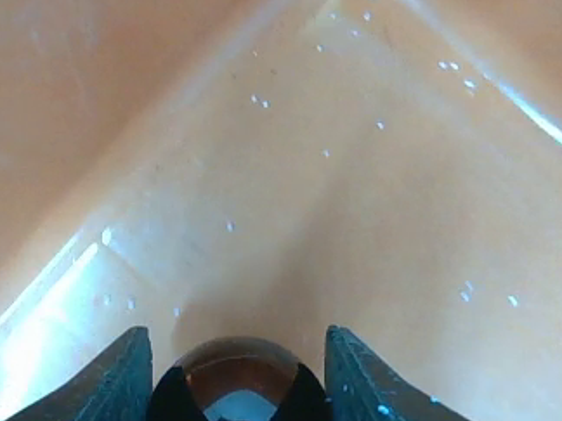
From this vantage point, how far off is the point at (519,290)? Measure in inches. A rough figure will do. 6 in
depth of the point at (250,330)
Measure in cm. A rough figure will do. 16 cm
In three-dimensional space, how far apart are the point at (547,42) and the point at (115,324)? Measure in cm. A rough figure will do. 12 cm
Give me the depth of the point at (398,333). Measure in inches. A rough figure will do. 6 in
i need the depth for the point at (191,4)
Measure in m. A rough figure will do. 0.14 m
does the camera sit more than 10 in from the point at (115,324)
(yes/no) no
